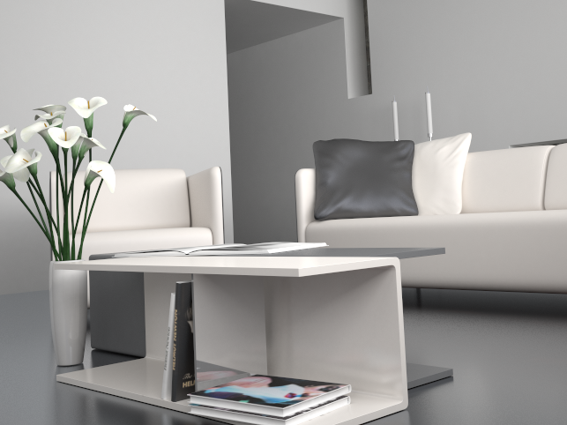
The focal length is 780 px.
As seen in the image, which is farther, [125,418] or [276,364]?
[276,364]

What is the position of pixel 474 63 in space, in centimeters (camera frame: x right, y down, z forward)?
(154, -120, 613)

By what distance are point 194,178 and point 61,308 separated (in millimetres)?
1719

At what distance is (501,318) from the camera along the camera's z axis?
9.38 feet

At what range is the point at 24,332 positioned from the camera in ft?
10.5

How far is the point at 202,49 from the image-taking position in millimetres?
6178

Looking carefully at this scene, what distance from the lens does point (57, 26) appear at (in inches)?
212

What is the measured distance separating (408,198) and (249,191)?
4.52m

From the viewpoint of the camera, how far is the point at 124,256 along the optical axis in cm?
234

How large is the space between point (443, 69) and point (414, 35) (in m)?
0.46

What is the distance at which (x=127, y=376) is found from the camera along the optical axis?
208 centimetres

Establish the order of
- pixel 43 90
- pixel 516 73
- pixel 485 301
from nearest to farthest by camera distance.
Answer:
1. pixel 485 301
2. pixel 43 90
3. pixel 516 73

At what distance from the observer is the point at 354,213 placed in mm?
4014

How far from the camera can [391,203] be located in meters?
4.00

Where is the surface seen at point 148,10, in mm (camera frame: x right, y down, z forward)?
(-1031, -1546, 5865)

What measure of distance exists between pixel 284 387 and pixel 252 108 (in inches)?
269

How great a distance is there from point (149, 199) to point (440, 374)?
2466mm

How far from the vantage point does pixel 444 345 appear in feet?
7.81

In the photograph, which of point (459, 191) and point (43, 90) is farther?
point (43, 90)

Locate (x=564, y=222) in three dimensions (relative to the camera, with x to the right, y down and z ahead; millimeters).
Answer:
(1095, 39, 2997)

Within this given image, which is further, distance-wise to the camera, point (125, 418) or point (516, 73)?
point (516, 73)

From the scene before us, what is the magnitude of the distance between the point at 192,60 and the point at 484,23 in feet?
7.70

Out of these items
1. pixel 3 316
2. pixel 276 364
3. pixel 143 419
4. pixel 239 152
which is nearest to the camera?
pixel 143 419
